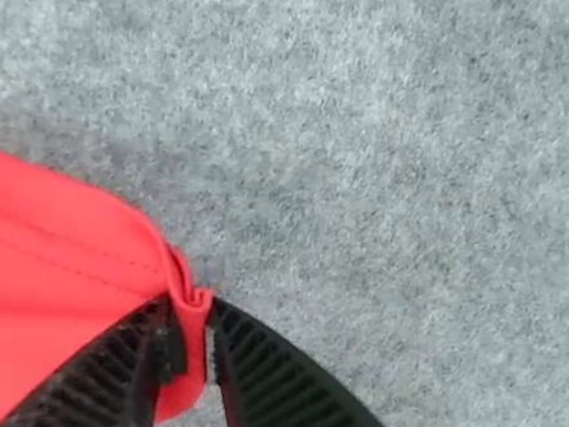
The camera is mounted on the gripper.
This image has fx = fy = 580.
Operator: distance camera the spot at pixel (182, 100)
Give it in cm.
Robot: Approx. 14.5 cm.
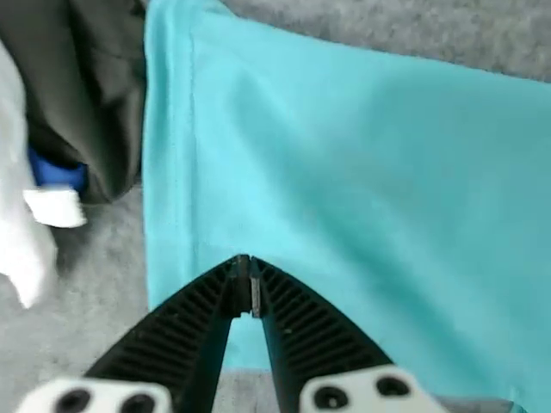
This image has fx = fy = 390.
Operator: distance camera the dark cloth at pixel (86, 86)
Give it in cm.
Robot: Approx. 13.3 cm.
